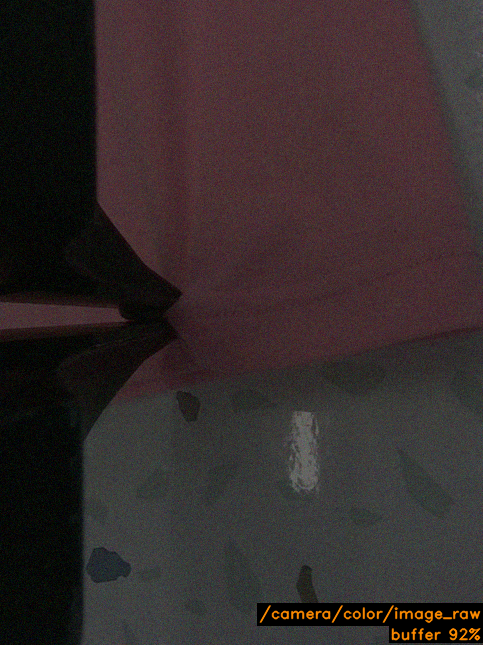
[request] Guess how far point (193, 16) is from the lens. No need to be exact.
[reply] 152 millimetres or so.
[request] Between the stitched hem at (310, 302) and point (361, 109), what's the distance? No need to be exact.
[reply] They're about 56 millimetres apart.
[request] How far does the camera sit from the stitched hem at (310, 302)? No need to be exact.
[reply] Close to 130 millimetres.
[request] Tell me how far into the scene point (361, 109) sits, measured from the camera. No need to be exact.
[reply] That's 128 millimetres.
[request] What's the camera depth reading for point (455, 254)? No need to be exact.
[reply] The camera is 117 millimetres from point (455, 254).
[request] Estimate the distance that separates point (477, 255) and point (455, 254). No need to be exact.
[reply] It comes to 5 millimetres.
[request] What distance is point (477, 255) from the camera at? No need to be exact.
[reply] I'd estimate 116 millimetres.
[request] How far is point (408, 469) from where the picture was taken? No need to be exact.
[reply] Roughly 121 millimetres.
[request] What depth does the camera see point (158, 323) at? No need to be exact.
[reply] The camera is 130 millimetres from point (158, 323).
